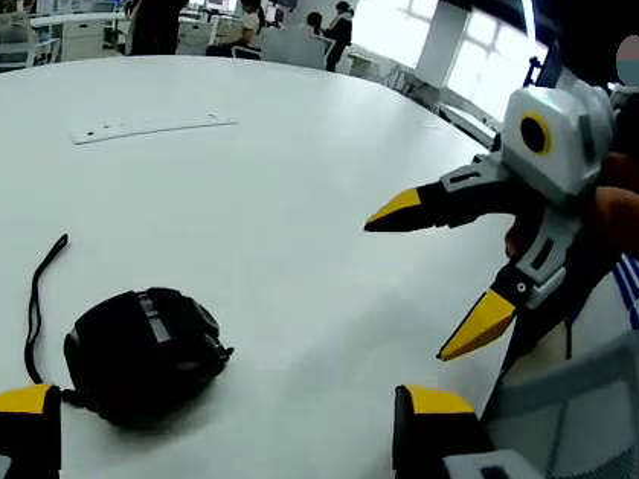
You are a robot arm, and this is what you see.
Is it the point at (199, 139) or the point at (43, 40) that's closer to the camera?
the point at (199, 139)
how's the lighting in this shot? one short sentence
the windows at the back are blown out and the dark areas are very black.
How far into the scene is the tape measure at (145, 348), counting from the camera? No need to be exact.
12 centimeters
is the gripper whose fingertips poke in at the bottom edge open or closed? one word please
open
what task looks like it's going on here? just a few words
picking something up off a table
